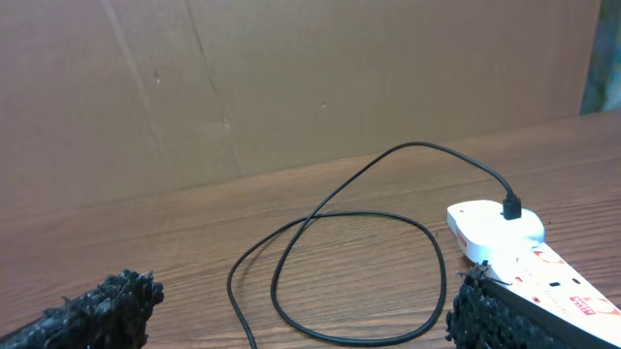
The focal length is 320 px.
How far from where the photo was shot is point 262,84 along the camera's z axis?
0.579 m

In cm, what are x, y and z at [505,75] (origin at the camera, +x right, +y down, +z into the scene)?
(35.4, -17.6, 56.0)

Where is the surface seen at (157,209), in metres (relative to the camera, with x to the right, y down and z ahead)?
(-0.288, 0.071, 0.602)

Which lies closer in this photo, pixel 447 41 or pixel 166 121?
pixel 447 41

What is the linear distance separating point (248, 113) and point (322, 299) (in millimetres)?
391

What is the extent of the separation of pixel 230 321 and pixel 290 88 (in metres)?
0.405

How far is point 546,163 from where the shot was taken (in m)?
0.462

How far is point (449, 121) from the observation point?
59.9 centimetres

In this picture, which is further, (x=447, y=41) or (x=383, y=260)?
(x=447, y=41)

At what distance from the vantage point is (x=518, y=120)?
0.594 metres

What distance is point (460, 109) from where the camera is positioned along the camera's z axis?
1.927 feet

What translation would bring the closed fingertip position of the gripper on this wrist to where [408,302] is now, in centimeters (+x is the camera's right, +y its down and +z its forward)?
(9.7, 9.0, 20.5)

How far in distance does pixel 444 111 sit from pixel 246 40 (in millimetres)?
385

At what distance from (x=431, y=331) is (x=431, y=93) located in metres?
0.435

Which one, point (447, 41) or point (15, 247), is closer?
point (447, 41)

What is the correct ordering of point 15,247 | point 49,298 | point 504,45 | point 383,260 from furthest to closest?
point 15,247 → point 504,45 → point 49,298 → point 383,260

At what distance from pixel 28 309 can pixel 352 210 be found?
1.484ft

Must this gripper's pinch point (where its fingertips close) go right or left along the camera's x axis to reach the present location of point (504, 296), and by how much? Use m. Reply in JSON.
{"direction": "right", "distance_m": 0.048}

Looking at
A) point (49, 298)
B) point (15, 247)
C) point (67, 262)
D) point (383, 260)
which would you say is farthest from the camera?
point (15, 247)

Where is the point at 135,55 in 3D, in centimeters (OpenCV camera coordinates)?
(-31.1, -21.2, 56.4)

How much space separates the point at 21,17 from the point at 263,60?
42.2 cm

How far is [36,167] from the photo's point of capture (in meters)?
0.660

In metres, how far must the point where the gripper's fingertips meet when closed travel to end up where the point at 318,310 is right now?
0.242

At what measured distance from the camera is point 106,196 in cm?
68.6

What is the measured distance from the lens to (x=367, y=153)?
0.629m

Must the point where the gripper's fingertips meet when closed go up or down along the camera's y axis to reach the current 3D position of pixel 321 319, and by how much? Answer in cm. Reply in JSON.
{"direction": "down", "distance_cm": 10.7}

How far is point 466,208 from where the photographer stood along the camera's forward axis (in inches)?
14.32
